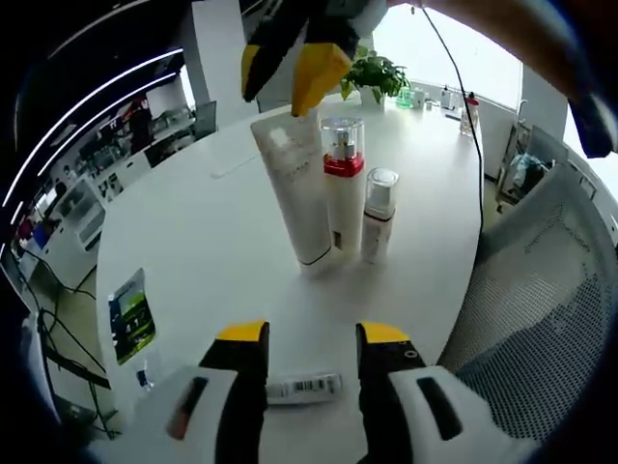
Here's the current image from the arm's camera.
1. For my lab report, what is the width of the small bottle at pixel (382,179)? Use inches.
roughly 1.1 in
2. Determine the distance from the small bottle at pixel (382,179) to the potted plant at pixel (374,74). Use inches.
Roughly 38.5 in.
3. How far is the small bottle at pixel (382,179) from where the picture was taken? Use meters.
That's 0.172 m.
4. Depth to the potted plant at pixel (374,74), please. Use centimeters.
It's 76.1 cm away.
